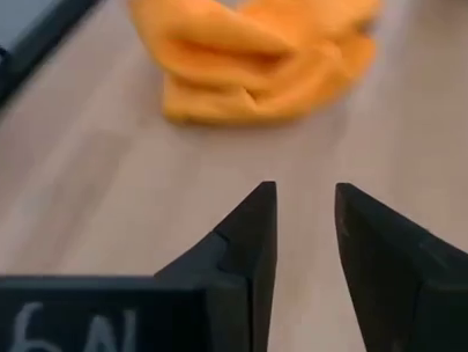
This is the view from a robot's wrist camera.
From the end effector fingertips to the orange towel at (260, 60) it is 8 inches.
